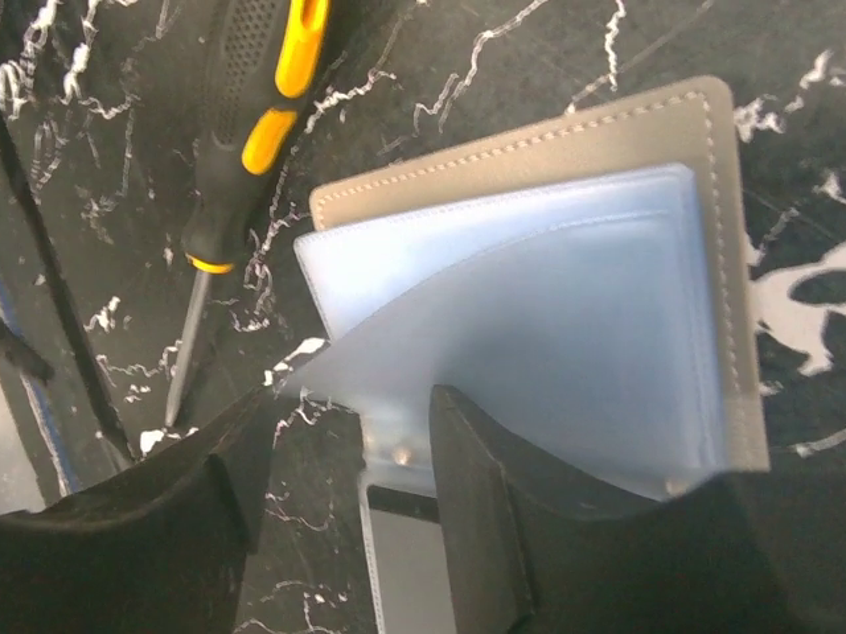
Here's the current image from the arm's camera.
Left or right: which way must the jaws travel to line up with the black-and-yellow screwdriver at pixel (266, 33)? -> left
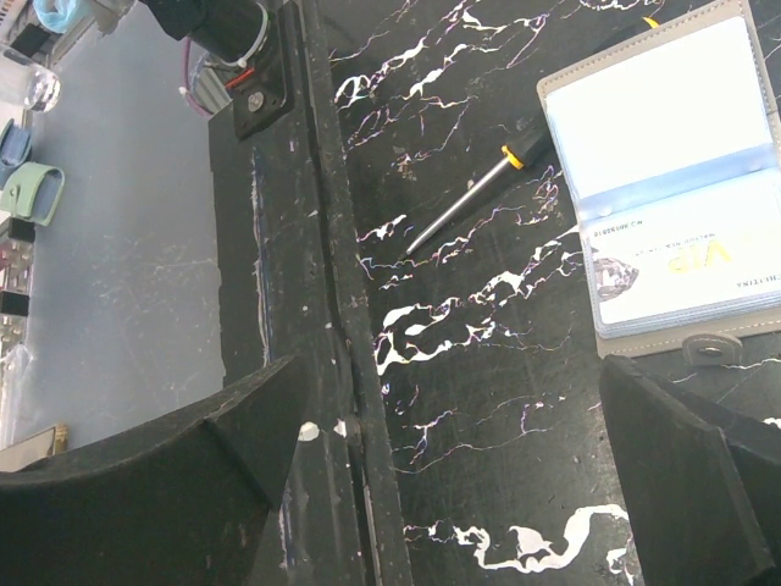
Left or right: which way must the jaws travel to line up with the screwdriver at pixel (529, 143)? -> right
